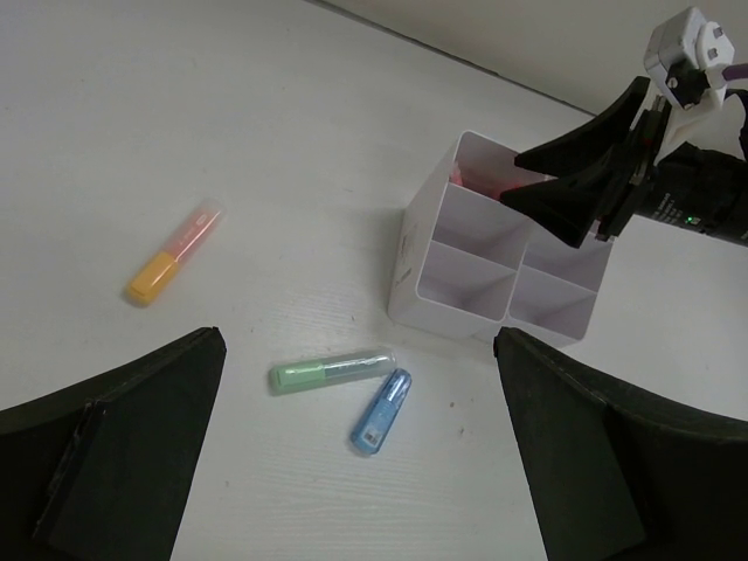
Is the green marker at (x=307, y=374) currently positioned left of the claw? Return JSON. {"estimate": true}
Toward the white organizer at (x=479, y=269): must the green marker at (x=307, y=374) shift left or right in the frame? Return JSON. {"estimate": "right"}
In the picture, does the path from the green marker at (x=307, y=374) to the white organizer at (x=479, y=269) go down or up? Return JSON. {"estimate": "up"}
Is 100 mm forward too far, in the sense that the gripper's fingertips would go past the white organizer at (x=479, y=269)? Return JSON. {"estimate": false}
Does pushing the gripper 200 mm ahead make its fingertips undershoot the green marker at (x=307, y=374)? Return JSON. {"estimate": false}
